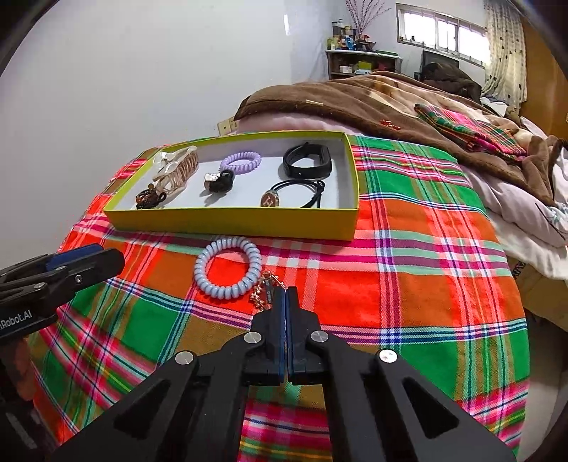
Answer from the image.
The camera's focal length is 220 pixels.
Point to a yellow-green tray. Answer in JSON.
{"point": [234, 222]}
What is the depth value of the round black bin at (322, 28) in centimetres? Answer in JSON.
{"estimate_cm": null}
